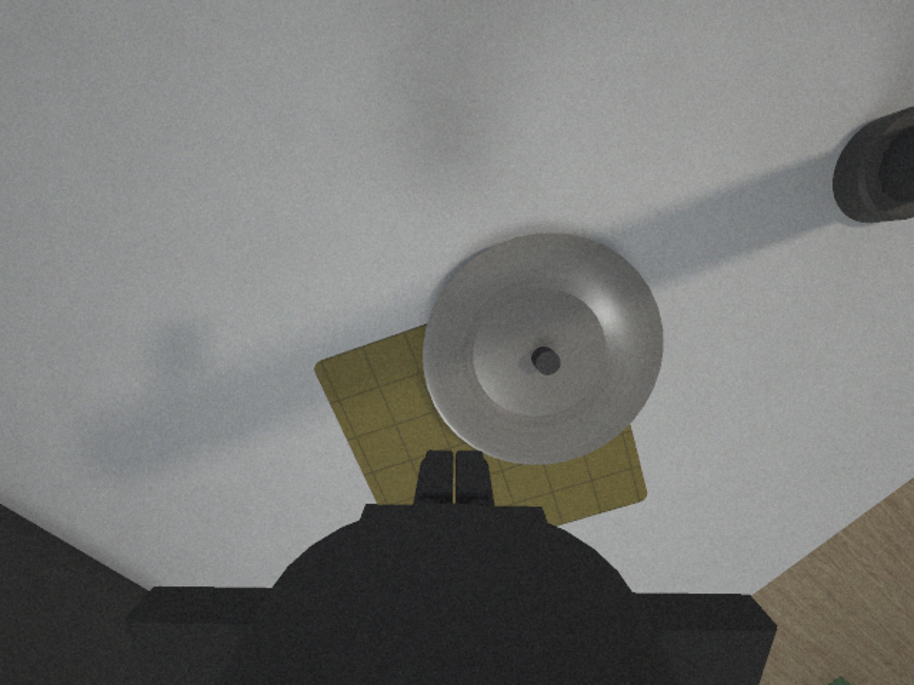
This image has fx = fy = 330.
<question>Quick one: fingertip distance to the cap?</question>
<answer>0.22m</answer>
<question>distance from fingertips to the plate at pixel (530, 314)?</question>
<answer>0.23m</answer>
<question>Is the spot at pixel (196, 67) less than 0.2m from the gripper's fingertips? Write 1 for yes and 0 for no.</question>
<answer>0</answer>
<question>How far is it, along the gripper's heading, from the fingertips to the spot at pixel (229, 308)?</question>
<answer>0.22m</answer>
